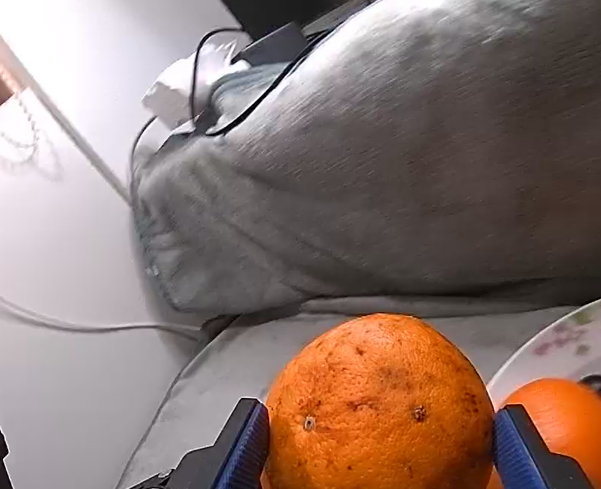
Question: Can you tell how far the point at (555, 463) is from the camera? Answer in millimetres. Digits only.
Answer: 75

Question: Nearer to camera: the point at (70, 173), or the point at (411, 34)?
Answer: point at (411, 34)

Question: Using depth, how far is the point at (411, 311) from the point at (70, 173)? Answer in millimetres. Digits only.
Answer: 408

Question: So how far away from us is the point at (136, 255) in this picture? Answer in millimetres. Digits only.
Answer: 528

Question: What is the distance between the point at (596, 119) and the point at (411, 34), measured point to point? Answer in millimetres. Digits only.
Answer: 94

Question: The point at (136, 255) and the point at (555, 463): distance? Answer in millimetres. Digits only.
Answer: 518

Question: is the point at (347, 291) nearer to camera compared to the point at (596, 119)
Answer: No.

